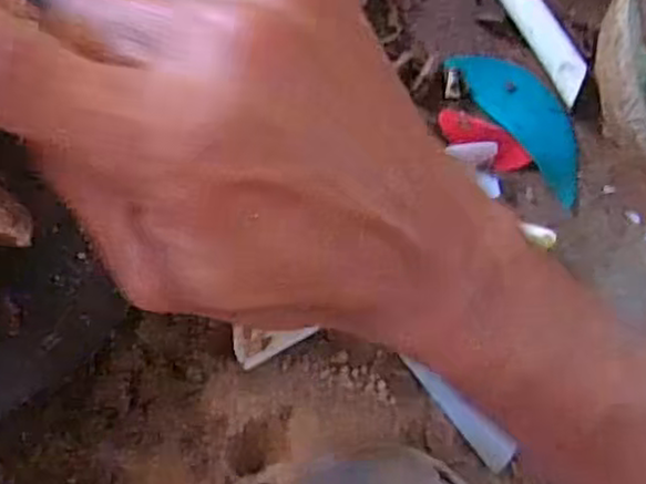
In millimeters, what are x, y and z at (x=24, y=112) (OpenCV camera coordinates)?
(-58, -25, 157)

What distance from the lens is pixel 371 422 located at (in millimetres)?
510

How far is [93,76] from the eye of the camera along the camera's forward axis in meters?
0.161

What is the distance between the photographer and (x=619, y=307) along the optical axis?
53.7 cm

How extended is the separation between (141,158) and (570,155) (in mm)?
414

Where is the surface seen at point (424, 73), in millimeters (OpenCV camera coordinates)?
(66, -108, 511)

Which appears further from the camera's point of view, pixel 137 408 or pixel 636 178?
pixel 636 178

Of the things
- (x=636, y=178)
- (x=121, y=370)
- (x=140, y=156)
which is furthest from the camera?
(x=636, y=178)

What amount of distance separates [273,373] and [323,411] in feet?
0.131

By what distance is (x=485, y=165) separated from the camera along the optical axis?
0.511 meters

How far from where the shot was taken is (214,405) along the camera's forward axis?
490 mm

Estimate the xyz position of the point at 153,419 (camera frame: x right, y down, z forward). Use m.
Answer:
(-0.101, 0.105, 0.482)

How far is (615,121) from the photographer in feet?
1.662

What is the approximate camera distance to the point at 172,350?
48.2 centimetres

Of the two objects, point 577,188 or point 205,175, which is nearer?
point 205,175

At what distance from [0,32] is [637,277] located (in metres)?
0.476

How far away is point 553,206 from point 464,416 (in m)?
0.150

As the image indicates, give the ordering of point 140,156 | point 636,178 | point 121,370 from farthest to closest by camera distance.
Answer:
1. point 636,178
2. point 121,370
3. point 140,156

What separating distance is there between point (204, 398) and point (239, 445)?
1.46 inches

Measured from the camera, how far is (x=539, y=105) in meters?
0.520

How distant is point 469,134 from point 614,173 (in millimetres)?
105

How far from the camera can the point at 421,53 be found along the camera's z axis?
0.512 meters

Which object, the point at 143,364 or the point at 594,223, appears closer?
the point at 143,364
